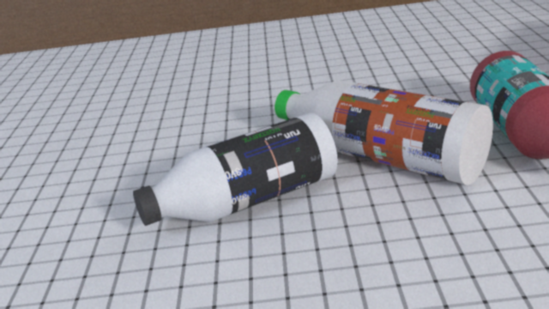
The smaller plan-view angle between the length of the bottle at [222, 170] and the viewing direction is 66 degrees.
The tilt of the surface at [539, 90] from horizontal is 12 degrees.
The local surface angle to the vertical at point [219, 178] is 34 degrees.
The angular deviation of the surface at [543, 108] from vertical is 50 degrees.
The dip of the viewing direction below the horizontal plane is 28 degrees.
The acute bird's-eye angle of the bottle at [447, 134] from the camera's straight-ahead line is 48 degrees.
